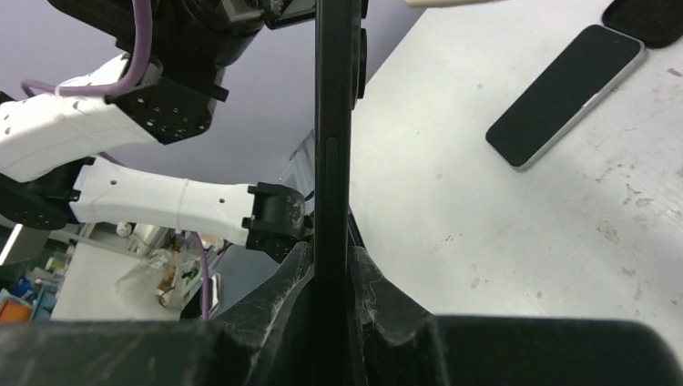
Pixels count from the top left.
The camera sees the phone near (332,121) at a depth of 3.6 inches.
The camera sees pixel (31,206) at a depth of 15.7 inches.
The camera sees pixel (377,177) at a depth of 22.6 inches.
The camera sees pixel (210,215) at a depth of 18.0 inches.
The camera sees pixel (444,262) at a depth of 16.7 inches.
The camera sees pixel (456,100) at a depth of 20.0 inches.
